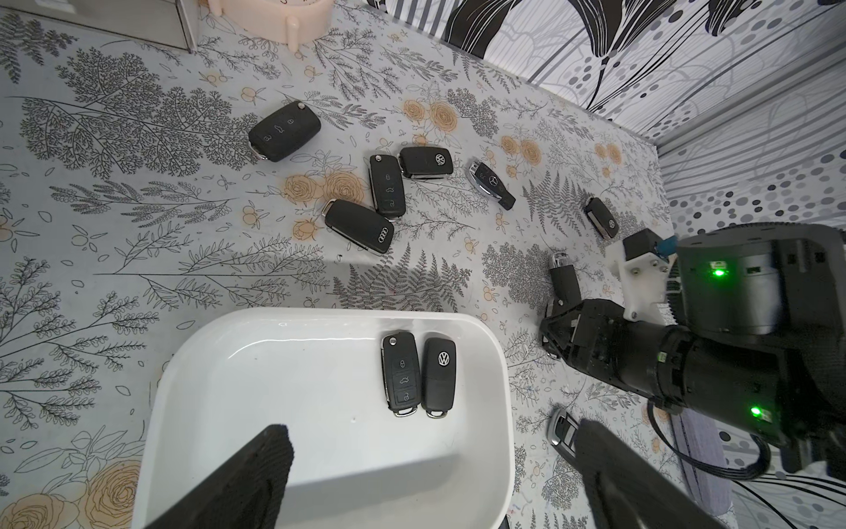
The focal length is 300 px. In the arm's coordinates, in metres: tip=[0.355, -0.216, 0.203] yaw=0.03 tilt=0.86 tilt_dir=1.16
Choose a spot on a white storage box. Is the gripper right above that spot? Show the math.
White storage box: at (191, 366)
Going straight down, the gripper lands at: (332, 387)
Offset right in the picture ≈ -0.094 m
Offset up in the picture ≈ 0.019 m
Picture right, in the arm's axes = (cos(yaw), sin(yaw)) = (cos(0.03), sin(0.03)) = (1.000, 0.030)
Picture up, in the arm's axes = (-sin(yaw), cos(yaw)) = (-0.030, 1.000)
Move = offset right · picture right + offset up · picture up = -0.094 · (1.000, 0.030) + 0.019 · (-0.030, 1.000) = (-0.095, 0.016) m
Goal = tip + move = (0.355, -0.216) + (-0.095, 0.016) = (0.260, -0.200) m
Length of the move = √((-0.095)² + 0.016²) = 0.096 m
Lined up (within 0.02 m)? 0.096 ≥ 0.02, so no
